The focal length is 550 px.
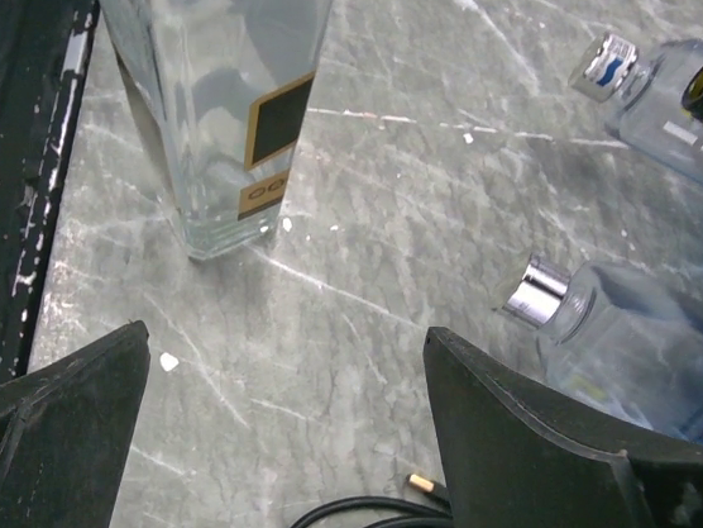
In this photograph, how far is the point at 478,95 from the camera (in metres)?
0.398

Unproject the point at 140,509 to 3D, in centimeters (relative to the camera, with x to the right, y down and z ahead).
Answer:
(-10.6, 12.3, 26.3)

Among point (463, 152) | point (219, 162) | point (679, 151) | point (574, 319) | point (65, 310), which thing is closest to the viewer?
point (219, 162)

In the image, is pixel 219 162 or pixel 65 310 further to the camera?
pixel 65 310

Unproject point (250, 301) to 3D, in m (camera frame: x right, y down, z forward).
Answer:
(-0.058, 0.022, 0.312)

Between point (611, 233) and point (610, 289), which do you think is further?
point (611, 233)

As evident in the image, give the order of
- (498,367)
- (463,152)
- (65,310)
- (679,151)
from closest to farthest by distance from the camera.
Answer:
(498,367) < (65,310) < (679,151) < (463,152)

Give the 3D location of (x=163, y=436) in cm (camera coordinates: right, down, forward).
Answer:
(-9.8, 9.0, 27.7)

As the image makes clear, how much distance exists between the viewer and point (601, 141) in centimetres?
40.8

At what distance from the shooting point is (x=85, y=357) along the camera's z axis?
0.368 ft

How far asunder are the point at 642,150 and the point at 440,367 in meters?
0.251

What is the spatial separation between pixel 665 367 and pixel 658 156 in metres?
0.136

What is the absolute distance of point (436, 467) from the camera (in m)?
0.303

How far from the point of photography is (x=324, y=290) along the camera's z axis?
32.4 centimetres

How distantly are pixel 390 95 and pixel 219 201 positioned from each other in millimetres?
178

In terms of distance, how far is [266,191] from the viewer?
267 mm

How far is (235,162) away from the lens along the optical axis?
9.02 inches

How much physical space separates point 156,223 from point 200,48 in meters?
0.170

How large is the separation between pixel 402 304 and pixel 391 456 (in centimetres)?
8.7

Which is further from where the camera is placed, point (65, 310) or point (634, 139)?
point (634, 139)

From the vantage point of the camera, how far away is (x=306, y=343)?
0.311 metres

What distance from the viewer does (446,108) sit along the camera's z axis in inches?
15.31

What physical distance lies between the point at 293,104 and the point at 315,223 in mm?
132
